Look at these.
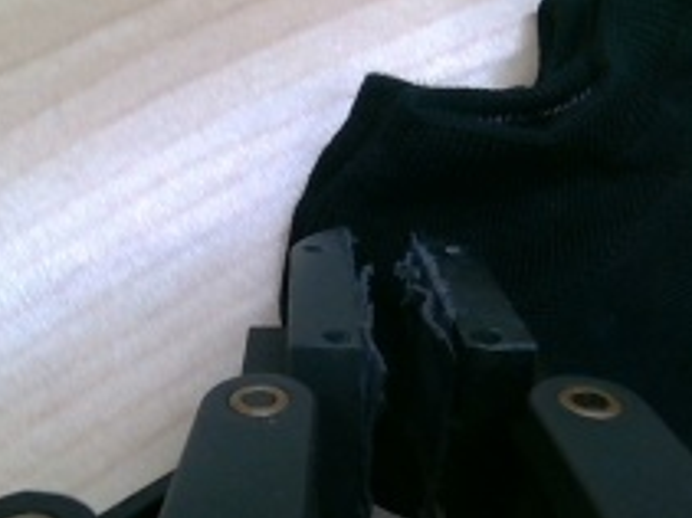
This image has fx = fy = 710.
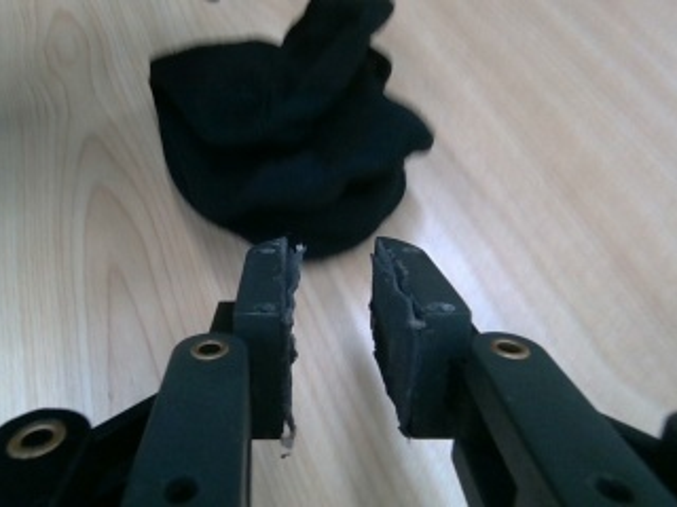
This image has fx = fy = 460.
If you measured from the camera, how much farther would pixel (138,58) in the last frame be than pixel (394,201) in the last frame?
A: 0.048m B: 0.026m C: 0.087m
A
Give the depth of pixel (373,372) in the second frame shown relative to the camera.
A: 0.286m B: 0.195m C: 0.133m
C
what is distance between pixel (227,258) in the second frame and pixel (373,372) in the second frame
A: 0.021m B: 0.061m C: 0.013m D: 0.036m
B
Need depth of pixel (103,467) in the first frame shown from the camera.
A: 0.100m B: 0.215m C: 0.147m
A
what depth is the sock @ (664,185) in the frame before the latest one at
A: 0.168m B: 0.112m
B
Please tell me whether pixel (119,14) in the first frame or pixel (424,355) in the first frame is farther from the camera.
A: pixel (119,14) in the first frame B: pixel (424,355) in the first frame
A
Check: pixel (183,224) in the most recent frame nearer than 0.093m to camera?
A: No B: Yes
A
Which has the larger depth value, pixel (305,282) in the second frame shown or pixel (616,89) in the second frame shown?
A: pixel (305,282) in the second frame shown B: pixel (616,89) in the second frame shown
B
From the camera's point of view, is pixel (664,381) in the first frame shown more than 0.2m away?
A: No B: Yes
A
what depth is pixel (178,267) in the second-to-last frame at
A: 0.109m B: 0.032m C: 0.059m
A
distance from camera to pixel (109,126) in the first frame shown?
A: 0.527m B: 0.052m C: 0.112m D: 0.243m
C
